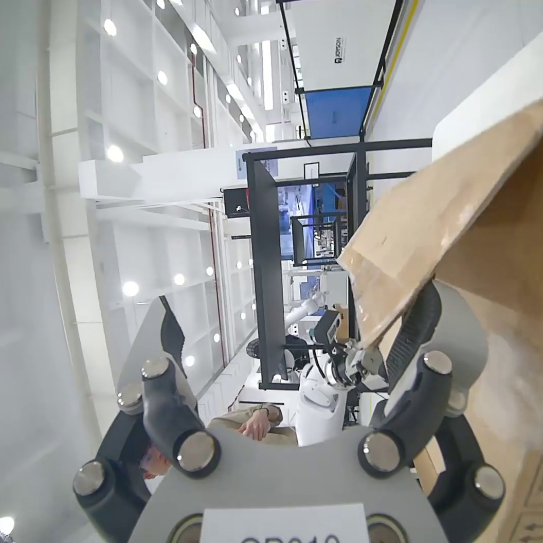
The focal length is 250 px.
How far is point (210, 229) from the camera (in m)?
5.064
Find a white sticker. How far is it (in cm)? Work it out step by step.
Pixel: (327, 523)
Opposite edges: (202, 523), (366, 523)
Size in the image = 366 − 202 = 164 px
Physical size ≈ 3.1 cm
Depth = focal length × physical size / size in the image = 250 × 3.1 / 164 = 4.7 cm
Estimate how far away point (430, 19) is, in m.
1.629
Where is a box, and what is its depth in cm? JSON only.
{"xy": [526, 217], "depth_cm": 9.8}
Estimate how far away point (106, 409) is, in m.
2.987
